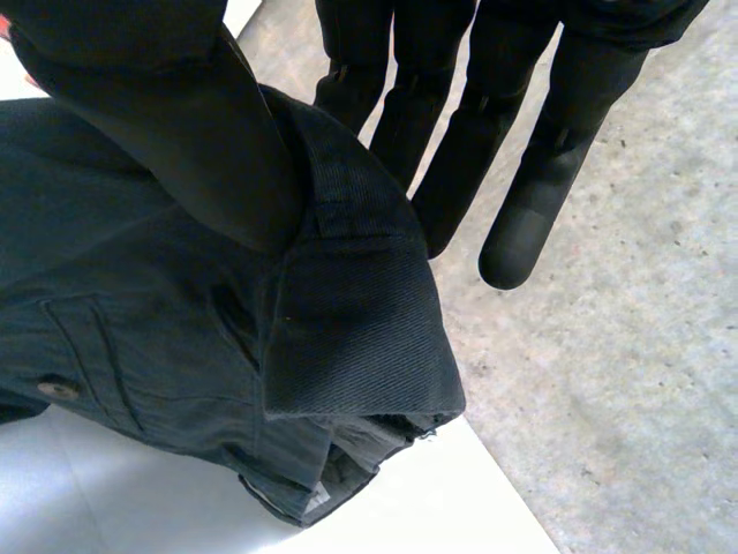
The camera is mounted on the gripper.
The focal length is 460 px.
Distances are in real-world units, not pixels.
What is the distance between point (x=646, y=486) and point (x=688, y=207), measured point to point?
36.0 centimetres
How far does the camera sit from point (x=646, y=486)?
58.4 centimetres
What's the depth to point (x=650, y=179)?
56.6 centimetres
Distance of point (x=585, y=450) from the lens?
61.9 centimetres
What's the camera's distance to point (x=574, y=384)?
62.2 centimetres
